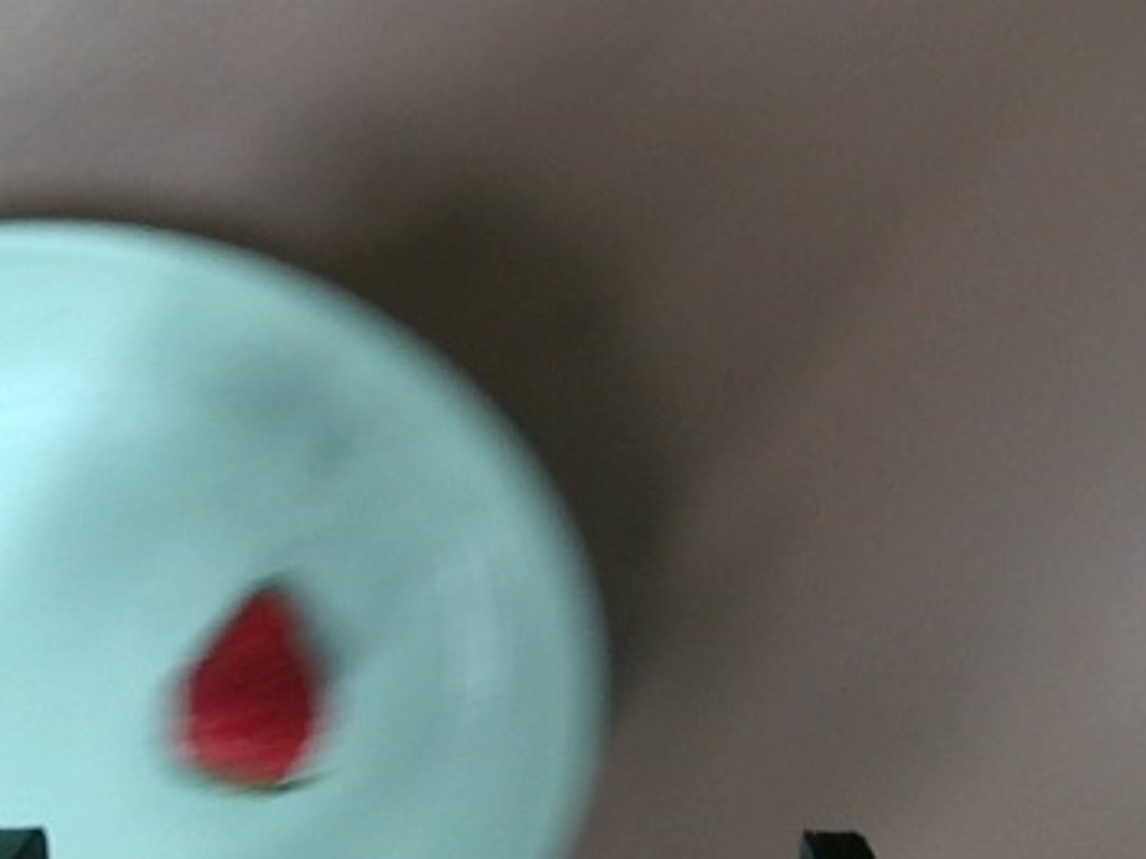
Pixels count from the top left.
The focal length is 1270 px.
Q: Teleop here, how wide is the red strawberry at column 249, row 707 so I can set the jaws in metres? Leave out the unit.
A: 0.026
